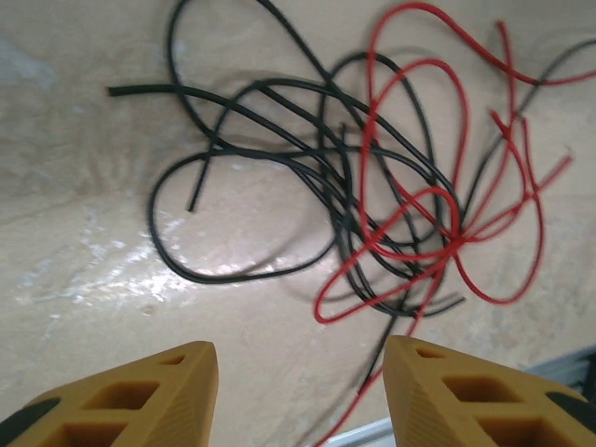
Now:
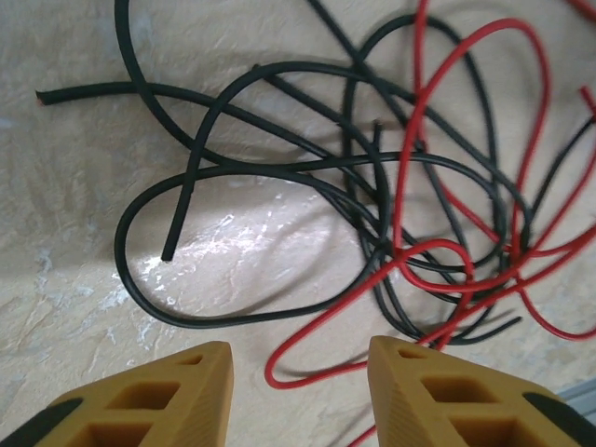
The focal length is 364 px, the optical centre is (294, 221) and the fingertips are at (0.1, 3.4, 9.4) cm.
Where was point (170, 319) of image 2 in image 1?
[183, 273]
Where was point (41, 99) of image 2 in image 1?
[109, 91]
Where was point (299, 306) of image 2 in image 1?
[283, 271]
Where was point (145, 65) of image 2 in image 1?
[180, 75]
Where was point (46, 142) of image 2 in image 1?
[105, 126]
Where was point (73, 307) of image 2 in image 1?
[107, 257]
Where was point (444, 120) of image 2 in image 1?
[392, 127]
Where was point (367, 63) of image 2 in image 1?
[335, 84]
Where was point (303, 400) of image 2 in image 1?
[285, 362]
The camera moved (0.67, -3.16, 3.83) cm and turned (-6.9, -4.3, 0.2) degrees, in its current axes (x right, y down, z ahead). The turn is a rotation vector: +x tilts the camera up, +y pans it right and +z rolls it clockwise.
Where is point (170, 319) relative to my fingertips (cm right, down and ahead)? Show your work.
Same point in image 1: (183, 273)
Lens distortion: small
With the camera's turn undone = (183, 273) rotated by (6.9, 4.3, -0.2) degrees = (213, 229)
Shift in y = 229 - 319 = -90 px
Pixels from centre = 229 - 221 = 8 px
Depth = (focal length * move down - pixels from centre * move ahead) / shift = (364 * (-3.16) - 8 * 3.83) / (-90) = (-1150.24 - 30.64) / (-90) = -1180.88 / (-90) = 13.1 cm
Right of the camera = (x - centre x) * depth / focal length = (170 - 294) * 13.1 / 364 = -4.5 cm
Down from the camera = (y - centre y) * depth / focal length = (319 - 221) * 13.1 / 364 = 3.5 cm
Offset = (right, down, depth) - fingertips = (-4.5, 3.5, 13.1) - (0.1, 3.4, 9.4) = (-4.6, 0.1, 3.7) cm
Between the fingers? no
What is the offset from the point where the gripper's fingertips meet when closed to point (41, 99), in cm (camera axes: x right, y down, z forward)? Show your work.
Same point in image 1: (109, 91)
Lens distortion: small
With the camera's turn undone = (109, 91) rotated by (6.9, 4.3, -0.2) degrees = (133, 45)
Shift in x = 133 - 41 = 92 px
Pixels from centre = 133 - 294 = -161 px
Depth = (focal length * move right - pixels from centre * move ahead) / shift = (364 * 0.67 - (-161) * 3.83) / 92 = (243.88 - (-616.63)) / 92 = 860.51 / 92 = 9.4 cm
Right of the camera = (x - centre x) * depth / focal length = (41 - 294) * 9.4 / 364 = -6.5 cm
Down from the camera = (y - centre y) * depth / focal length = (99 - 221) * 9.4 / 364 = -3.2 cm
Offset = (right, down, depth) - fingertips = (-6.5, -3.2, 9.4) - (0.1, 3.4, 9.4) = (-6.6, -6.6, 0.0) cm
Between the fingers? no
